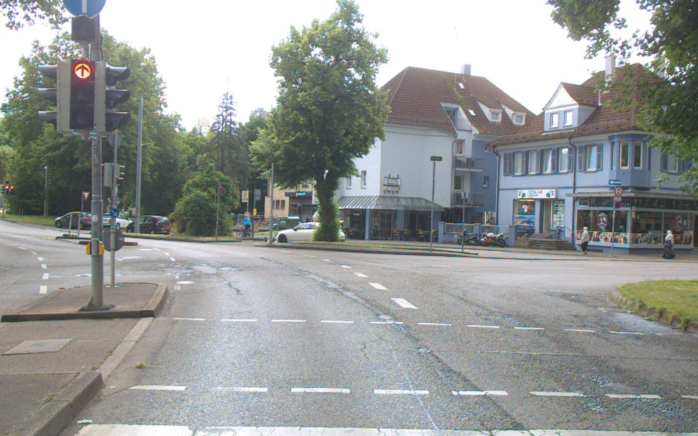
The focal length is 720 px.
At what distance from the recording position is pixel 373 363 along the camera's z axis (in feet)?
24.7

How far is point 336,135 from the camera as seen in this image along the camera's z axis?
36895 millimetres

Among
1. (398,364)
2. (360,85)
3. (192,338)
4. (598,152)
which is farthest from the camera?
(598,152)

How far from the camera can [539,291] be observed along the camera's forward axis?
1623cm

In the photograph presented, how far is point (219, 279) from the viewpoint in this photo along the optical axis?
16846 mm

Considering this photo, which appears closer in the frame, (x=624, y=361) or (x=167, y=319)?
(x=624, y=361)

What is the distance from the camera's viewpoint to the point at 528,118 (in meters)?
64.6

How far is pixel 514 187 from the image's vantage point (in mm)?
52830

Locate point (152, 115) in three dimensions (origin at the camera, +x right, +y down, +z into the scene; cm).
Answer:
(-1992, -996, 7407)

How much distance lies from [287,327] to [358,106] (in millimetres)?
25119

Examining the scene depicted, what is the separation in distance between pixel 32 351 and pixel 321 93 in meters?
26.4

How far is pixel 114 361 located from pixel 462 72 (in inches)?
2461

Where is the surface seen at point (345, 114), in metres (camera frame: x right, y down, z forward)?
(-0.20, -5.36, 39.36)

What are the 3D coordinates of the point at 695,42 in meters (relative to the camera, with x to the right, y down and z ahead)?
(8.25, -3.97, 16.83)

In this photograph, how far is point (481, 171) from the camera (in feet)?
194

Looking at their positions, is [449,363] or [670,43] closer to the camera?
[449,363]

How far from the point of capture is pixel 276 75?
128 feet

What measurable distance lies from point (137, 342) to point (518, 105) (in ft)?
201

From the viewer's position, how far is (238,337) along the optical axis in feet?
29.2

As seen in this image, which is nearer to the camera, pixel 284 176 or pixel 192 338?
pixel 192 338

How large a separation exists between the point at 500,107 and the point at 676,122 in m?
49.1

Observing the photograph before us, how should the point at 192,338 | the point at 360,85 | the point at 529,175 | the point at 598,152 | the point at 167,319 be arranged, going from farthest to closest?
the point at 529,175, the point at 598,152, the point at 360,85, the point at 167,319, the point at 192,338

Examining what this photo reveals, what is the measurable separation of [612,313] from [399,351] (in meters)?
5.92
